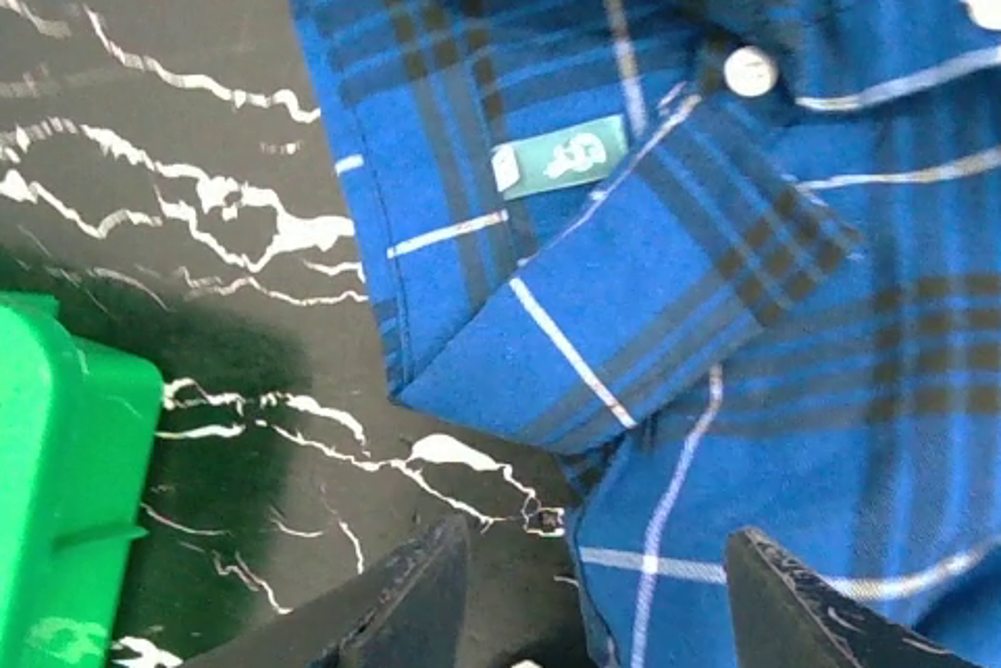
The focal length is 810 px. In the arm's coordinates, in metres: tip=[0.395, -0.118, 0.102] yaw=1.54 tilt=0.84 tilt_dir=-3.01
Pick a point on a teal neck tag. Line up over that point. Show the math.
Teal neck tag: pixel (565, 157)
Where the gripper would land: (632, 505)
Error right in the image ~ -0.024 m
Error up in the image ~ 0.091 m
Image right, in the arm's axes = (cos(yaw), sin(yaw)) = (cos(1.54), sin(1.54)) = (0.031, 1.000)
Image up, in the arm's axes = (-sin(yaw), cos(yaw)) = (-1.000, 0.031)
Move = error right * image right + error up * image up = -0.024 * (0.031, 1.000) + 0.091 * (-1.000, 0.031) = (-0.092, -0.021) m
New position = tip + move = (0.395, -0.118) + (-0.092, -0.021) = (0.303, -0.139) m
Distance to move = sqrt((-0.092)**2 + (-0.021)**2) = 0.094 m
Lined up before moving (within 0.02 m)? 0.094 >= 0.02, so no
